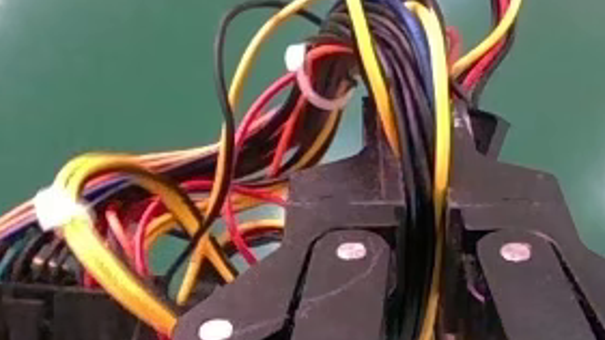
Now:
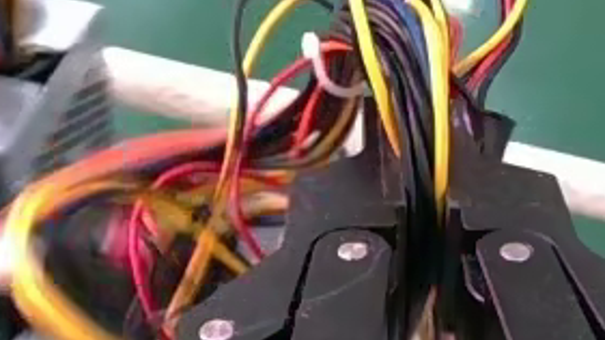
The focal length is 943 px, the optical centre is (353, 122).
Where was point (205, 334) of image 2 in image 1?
on the gripper
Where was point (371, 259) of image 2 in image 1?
on the gripper
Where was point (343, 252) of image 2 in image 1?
on the gripper
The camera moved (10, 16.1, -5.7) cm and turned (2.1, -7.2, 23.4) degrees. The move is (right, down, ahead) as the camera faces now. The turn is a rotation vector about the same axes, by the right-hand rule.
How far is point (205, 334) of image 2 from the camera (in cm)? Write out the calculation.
Match in image 1: it moves with the camera, so can't triangulate
Estimated depth ≈ 10.2 cm
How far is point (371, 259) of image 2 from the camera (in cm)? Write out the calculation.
Match in image 1: it moves with the camera, so can't triangulate
Estimated depth ≈ 11.6 cm
